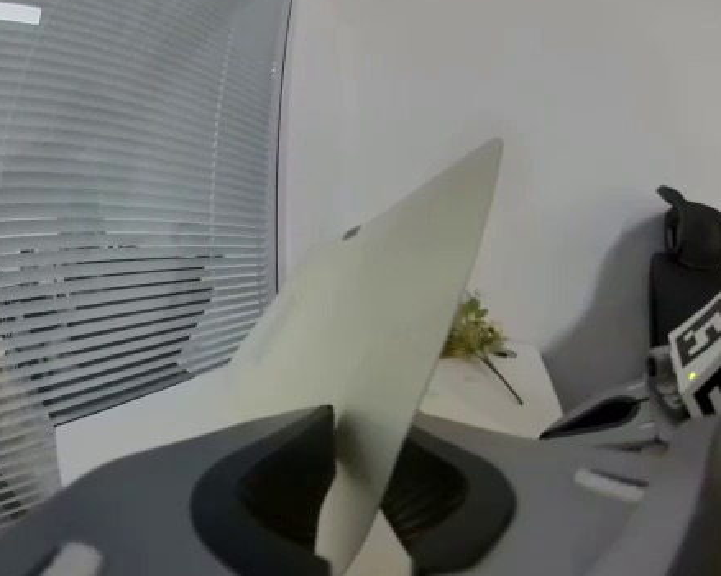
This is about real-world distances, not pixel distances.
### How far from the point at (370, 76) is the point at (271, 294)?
754 mm

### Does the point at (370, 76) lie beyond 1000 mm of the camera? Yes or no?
no

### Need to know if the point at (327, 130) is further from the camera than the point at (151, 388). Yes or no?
yes

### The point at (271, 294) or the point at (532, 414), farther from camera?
the point at (271, 294)

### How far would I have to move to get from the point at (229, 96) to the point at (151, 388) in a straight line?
617 mm

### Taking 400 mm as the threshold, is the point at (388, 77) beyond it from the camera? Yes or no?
yes

